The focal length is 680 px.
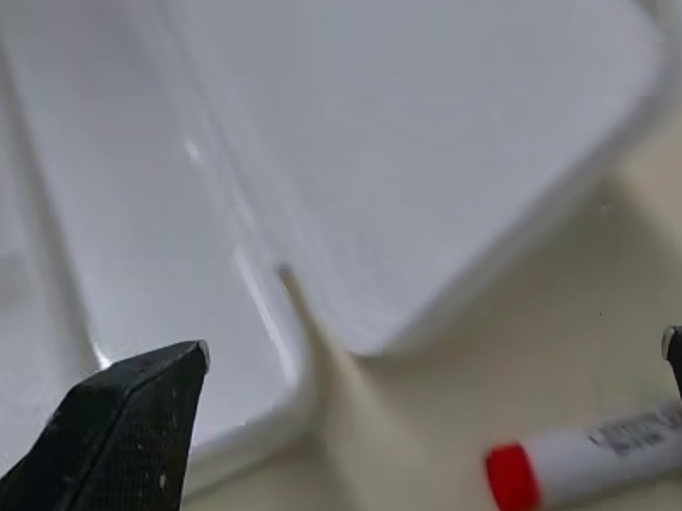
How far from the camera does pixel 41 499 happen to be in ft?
0.20

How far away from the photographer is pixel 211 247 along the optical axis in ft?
0.63

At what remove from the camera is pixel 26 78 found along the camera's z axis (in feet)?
0.75

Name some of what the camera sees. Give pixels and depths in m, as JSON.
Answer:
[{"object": "marker", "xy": [641, 434], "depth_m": 0.148}]

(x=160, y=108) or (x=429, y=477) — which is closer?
(x=429, y=477)

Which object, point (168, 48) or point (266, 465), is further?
point (168, 48)

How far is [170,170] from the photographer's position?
0.680ft

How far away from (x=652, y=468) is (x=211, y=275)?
0.12 metres

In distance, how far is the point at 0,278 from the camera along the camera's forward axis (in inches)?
7.58

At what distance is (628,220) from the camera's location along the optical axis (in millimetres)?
187

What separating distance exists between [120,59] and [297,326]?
0.12 meters

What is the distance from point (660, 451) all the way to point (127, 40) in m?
0.20

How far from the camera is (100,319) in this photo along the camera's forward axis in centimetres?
18.5

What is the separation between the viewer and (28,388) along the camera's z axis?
177 mm

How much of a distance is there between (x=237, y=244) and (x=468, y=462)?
0.09 m

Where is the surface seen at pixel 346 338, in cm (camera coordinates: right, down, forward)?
(0.2, 2.1, 17.0)

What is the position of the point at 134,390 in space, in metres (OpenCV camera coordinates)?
(-0.023, 0.015, 0.077)
